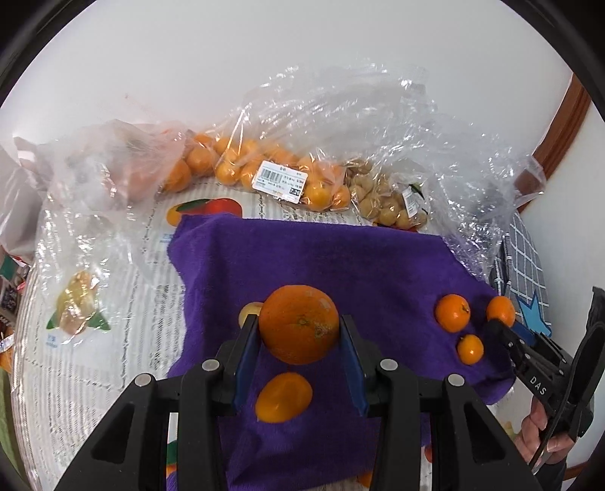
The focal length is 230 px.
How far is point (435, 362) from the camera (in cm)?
19.4
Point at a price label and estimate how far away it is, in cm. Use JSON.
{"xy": [280, 181], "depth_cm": 25.5}
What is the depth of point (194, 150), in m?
0.248
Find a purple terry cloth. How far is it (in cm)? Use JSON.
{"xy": [333, 264], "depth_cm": 22.8}
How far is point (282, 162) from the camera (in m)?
0.258
